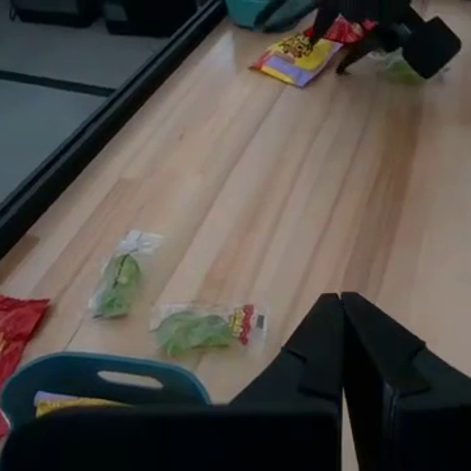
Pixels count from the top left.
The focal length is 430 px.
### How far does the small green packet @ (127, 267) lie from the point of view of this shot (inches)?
11.5

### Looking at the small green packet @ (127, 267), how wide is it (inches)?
1.0

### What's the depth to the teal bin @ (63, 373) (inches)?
7.8

